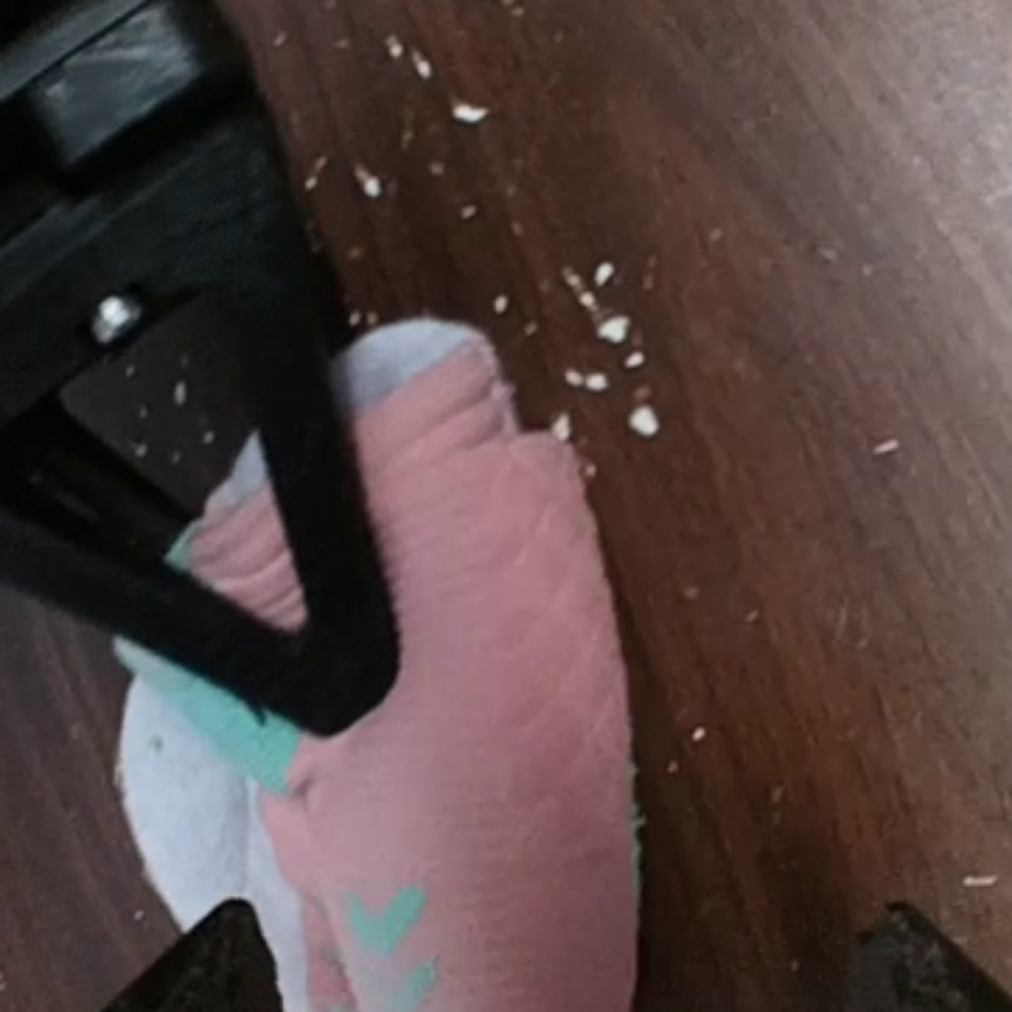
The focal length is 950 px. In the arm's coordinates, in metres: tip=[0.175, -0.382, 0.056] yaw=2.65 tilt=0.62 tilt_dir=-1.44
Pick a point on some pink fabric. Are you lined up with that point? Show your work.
Pink fabric: pixel (477, 794)
Spot straight below the gripper: (637, 886)
Gap right in the image: about -0.017 m
Gap up in the image: about 0.013 m
Image right, in the arm's axes = (cos(yaw), sin(yaw)) = (cos(2.65), sin(2.65)) = (-0.882, 0.472)
Image up, in the arm's axes = (-sin(yaw), cos(yaw)) = (-0.472, -0.882)
Move = gap right * image right + gap up * image up = -0.017 * (-0.882, 0.472) + 0.013 * (-0.472, -0.882) = (0.009, -0.019) m
Target = tip + move = (0.175, -0.382) + (0.009, -0.019) = (0.184, -0.401) m
Length of the move = sqrt(0.009^2 + (-0.019)^2) = 0.021 m
Lined up (within 0.02 m)? 0.021 >= 0.02, so no
